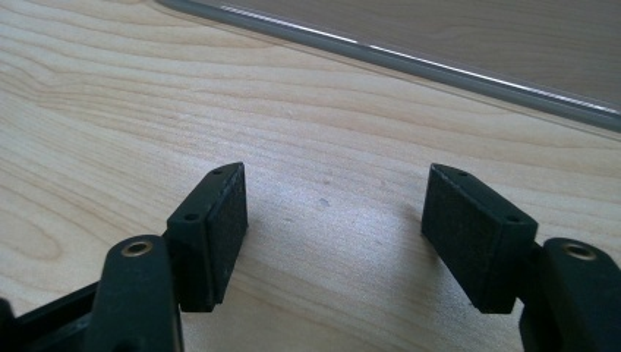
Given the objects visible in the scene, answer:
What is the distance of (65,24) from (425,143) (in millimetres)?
181

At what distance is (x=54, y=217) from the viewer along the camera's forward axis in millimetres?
107

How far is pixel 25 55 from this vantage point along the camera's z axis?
146 millimetres

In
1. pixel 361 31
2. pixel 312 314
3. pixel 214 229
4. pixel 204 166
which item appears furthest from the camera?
pixel 361 31

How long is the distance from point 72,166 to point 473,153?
0.15 metres

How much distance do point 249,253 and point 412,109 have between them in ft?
0.28

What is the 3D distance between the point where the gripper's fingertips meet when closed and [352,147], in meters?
0.02

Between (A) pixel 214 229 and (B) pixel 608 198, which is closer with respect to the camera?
(A) pixel 214 229

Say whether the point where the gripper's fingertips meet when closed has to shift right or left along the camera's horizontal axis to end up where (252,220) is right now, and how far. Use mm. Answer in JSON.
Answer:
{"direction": "left", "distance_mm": 28}

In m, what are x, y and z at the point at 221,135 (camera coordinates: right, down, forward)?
(-0.034, -0.015, 0.123)

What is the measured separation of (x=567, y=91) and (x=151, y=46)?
0.605 ft

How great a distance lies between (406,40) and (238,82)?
8.0 centimetres

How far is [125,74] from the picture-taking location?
14.0cm

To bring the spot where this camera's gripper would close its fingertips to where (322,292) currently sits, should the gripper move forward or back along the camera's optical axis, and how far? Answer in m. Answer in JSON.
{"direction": "back", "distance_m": 0.017}

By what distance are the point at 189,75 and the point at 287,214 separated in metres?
0.08

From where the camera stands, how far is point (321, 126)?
4.94 inches

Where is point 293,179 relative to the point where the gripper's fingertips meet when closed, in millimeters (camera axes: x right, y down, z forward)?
(-15, -5, 2)

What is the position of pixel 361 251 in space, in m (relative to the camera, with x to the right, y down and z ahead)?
(0.016, 0.024, 0.101)

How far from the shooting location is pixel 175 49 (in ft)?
0.49

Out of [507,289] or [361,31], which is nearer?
[507,289]

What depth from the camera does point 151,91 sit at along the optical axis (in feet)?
0.44

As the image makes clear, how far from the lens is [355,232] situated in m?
0.10

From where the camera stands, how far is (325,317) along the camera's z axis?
0.302ft

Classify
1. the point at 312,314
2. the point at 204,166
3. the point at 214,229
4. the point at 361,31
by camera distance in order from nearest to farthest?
the point at 214,229
the point at 312,314
the point at 204,166
the point at 361,31

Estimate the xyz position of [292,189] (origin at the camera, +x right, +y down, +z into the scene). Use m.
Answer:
(-0.006, 0.005, 0.112)

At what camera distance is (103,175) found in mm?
115

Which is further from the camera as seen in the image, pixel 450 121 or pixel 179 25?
pixel 179 25
